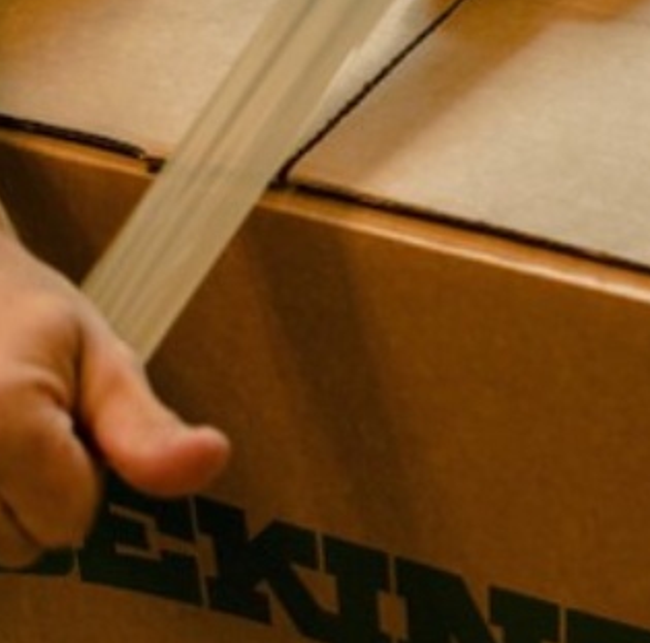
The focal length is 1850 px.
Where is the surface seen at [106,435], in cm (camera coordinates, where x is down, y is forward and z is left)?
(4, 62, 7)

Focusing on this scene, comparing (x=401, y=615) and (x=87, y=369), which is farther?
(x=401, y=615)

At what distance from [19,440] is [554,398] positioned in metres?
0.21

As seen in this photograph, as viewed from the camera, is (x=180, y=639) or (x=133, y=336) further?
(x=180, y=639)

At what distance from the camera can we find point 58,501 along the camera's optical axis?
24.9 inches

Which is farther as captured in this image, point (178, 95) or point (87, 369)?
point (178, 95)

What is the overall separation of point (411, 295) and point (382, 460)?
0.29ft

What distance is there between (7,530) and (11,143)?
0.20 meters

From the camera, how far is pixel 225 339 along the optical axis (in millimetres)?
783

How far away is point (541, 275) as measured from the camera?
685mm

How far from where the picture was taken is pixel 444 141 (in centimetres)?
75

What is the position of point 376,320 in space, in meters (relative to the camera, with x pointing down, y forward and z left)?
(0.00, 0.74, -0.02)

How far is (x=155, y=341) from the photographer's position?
0.73 m

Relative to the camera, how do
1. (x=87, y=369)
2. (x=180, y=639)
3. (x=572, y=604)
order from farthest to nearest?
(x=180, y=639) > (x=572, y=604) > (x=87, y=369)

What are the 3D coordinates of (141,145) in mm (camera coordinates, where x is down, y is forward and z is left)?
(-73, 766, 76)

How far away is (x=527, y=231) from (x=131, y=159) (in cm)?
18

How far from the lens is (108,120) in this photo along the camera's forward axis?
0.78m

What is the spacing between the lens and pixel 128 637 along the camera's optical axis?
93 cm

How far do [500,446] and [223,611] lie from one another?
0.67ft

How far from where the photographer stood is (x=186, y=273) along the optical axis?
73 cm

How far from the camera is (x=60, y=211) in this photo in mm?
797

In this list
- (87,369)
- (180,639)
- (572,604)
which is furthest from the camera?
(180,639)

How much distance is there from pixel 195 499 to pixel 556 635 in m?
0.18
